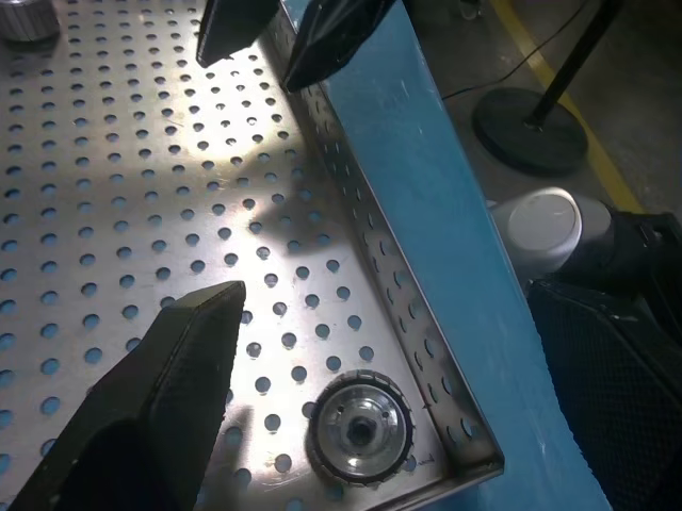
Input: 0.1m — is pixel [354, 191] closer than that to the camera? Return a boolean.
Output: False
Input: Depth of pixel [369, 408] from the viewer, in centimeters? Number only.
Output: 15.3
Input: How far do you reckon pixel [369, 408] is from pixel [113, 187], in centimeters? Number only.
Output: 16.2
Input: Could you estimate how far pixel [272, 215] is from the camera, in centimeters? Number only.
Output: 20.8
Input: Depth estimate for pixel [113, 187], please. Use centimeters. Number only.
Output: 20.6
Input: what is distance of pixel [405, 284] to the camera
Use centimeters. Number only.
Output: 16.4
